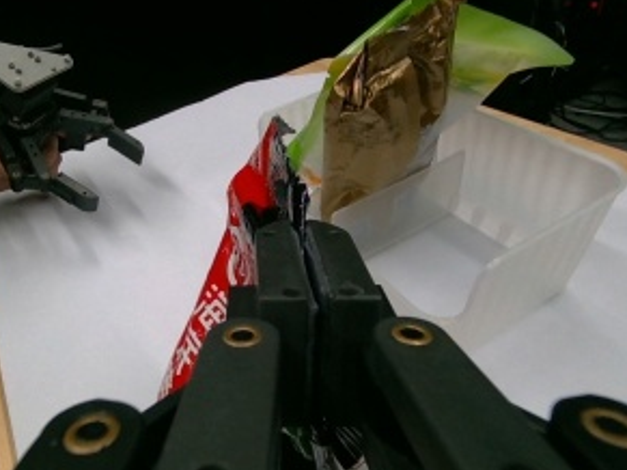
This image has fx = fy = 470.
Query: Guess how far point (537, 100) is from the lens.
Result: approximately 171.1 cm
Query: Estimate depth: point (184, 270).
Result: approximately 38.8 cm
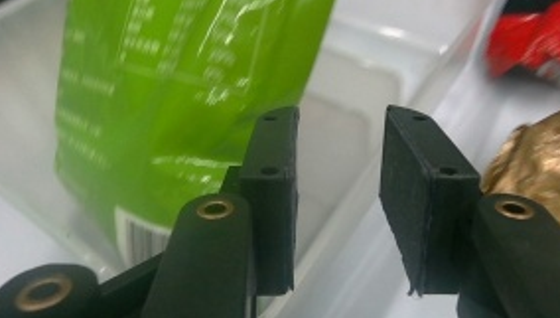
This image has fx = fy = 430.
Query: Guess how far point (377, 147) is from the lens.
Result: approximately 22.1 cm
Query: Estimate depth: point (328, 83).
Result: approximately 25.8 cm
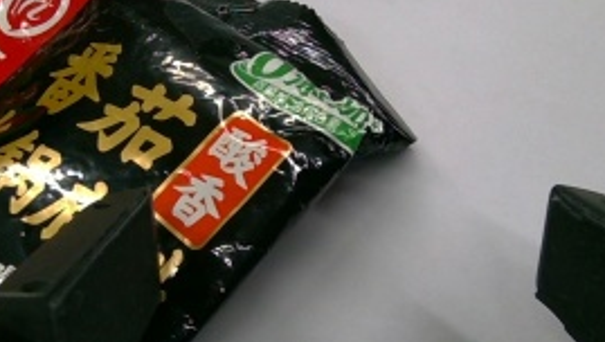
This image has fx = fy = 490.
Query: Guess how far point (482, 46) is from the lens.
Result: approximately 18.5 cm
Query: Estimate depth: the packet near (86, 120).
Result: approximately 11.7 cm
